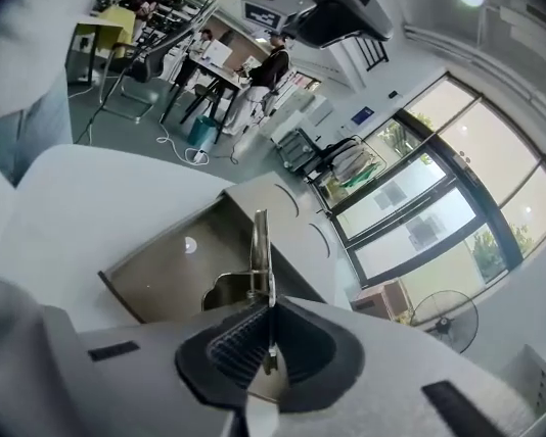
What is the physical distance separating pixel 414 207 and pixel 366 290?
1699mm

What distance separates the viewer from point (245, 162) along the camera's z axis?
2.233m

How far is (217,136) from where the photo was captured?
1778mm

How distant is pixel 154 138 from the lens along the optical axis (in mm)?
1179

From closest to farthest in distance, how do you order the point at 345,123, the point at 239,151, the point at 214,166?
1. the point at 214,166
2. the point at 239,151
3. the point at 345,123

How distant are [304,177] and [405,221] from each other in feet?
7.646

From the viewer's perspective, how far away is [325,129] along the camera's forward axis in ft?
11.498

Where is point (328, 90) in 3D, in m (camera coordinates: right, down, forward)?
(1.620, -3.759, 3.608)

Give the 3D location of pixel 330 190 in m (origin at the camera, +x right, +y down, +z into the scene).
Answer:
(1.391, -0.682, 3.557)

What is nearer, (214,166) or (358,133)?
(214,166)

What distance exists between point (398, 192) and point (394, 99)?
6.948 ft

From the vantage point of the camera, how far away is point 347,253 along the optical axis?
288.1 centimetres

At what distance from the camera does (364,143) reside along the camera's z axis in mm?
2759

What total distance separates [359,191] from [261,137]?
2.531m

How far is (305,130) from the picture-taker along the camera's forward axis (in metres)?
3.540

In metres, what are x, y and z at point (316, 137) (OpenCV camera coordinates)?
(1.102, -2.073, 3.594)

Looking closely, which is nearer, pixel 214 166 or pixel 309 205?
pixel 214 166

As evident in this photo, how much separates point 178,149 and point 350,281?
9.925 feet

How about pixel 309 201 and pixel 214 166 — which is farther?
pixel 309 201

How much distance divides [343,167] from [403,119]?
1906 millimetres

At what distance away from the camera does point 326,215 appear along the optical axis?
3222mm

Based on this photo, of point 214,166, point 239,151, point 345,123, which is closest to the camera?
point 214,166

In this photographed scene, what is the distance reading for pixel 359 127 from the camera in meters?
2.868
